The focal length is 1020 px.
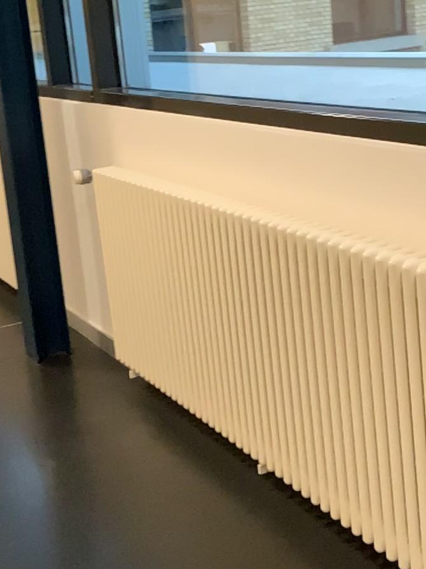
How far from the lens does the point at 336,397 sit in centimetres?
246

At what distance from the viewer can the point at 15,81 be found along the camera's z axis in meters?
3.88

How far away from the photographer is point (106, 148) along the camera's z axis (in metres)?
3.84

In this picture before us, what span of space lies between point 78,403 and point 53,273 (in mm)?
612

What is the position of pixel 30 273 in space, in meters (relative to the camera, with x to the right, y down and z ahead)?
(-0.73, -0.04, 4.05)

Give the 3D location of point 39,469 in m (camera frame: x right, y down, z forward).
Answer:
(-0.55, 0.58, 3.24)

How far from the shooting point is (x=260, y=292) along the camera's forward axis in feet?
8.85

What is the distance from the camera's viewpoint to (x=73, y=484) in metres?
3.13

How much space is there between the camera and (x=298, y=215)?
102 inches

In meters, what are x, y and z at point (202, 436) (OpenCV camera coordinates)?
(-0.03, 0.50, 3.39)

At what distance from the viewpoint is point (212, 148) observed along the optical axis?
302 cm

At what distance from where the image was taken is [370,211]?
2.37 metres

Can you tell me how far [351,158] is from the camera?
7.87ft
